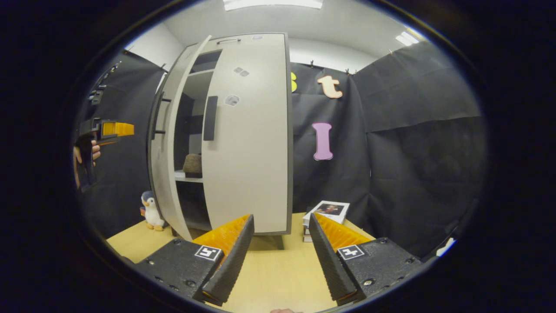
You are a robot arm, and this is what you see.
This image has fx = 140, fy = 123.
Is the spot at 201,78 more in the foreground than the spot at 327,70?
Yes
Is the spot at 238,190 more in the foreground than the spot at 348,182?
Yes
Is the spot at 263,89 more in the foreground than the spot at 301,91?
Yes
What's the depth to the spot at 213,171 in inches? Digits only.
14.5
